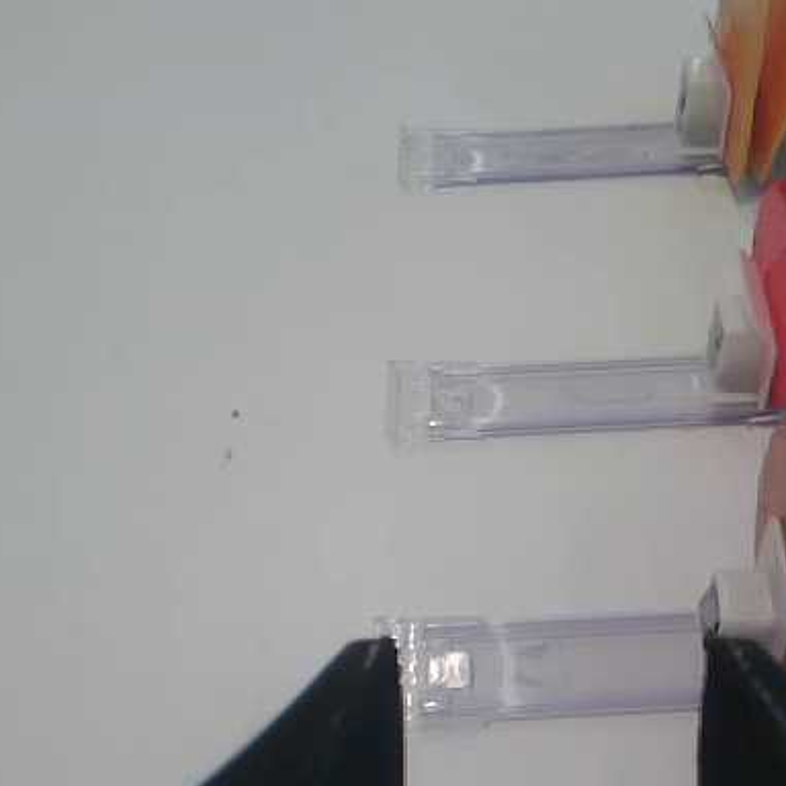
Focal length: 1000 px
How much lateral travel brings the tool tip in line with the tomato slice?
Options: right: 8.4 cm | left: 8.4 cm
right: 8.4 cm
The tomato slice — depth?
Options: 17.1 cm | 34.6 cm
34.6 cm
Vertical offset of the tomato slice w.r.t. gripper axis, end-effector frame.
up: 0.8 cm
